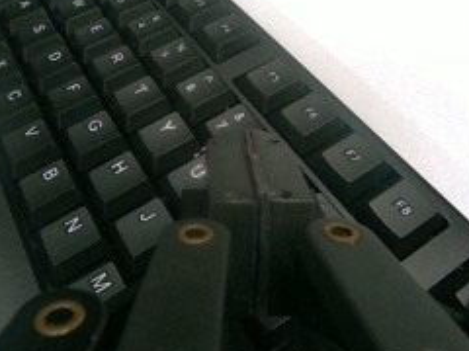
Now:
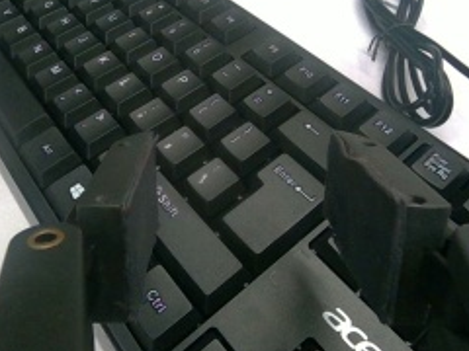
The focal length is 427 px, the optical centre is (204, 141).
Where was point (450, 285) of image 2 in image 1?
on the gripper
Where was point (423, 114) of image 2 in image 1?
out of view
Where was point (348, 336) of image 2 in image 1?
out of view
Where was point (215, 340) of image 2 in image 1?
out of view
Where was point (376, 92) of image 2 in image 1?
out of view
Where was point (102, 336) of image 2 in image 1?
out of view
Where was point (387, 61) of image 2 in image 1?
out of view
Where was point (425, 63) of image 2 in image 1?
out of view
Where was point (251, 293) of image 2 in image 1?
out of view
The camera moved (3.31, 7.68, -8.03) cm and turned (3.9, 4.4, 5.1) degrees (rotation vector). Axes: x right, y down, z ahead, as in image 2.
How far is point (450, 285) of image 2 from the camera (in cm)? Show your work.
In image 1: it moves with the camera, so can't triangulate
Depth by eye ≈ 6.7 cm
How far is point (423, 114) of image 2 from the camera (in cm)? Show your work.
In image 1: out of view, so can't triangulate
Depth by eye ≈ 17.7 cm
